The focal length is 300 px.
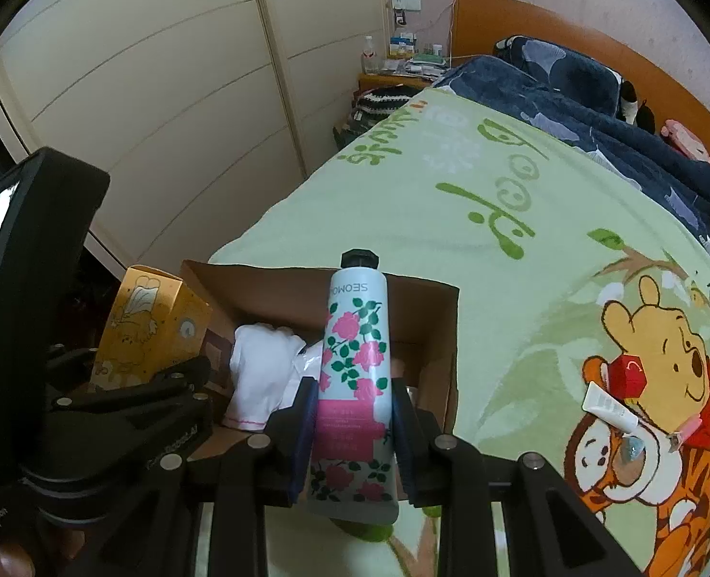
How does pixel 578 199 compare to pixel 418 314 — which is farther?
pixel 578 199

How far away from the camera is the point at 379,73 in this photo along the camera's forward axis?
121.7 cm

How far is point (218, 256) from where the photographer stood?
1.439ft

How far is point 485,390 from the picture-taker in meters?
0.309

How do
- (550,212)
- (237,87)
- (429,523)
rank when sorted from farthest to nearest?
(237,87) > (550,212) > (429,523)

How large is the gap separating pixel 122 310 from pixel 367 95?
1290mm

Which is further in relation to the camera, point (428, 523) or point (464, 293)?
point (464, 293)

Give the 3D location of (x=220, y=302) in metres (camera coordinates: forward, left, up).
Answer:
(0.289, 0.142, -0.014)

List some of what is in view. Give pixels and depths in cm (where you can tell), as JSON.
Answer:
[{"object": "dark blue quilt", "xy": [569, 104]}, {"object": "small white tube", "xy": [608, 407]}, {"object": "cardboard box", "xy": [433, 311], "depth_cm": 22.7}, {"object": "white glove", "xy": [260, 373], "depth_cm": 29.3}, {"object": "pink clip", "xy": [688, 430]}, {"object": "flowered tube", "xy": [354, 383], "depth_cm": 10.3}]

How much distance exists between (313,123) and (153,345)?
1.323 meters

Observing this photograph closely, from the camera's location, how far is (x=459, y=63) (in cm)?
113.7

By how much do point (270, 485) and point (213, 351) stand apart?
9.27 inches

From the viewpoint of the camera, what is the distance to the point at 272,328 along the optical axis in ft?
1.114

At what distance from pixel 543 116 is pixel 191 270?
1.038m

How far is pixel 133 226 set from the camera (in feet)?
2.342

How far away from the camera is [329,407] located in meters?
0.101

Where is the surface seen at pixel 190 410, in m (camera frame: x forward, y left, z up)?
(0.090, 0.061, -0.044)

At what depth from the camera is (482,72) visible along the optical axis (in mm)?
890
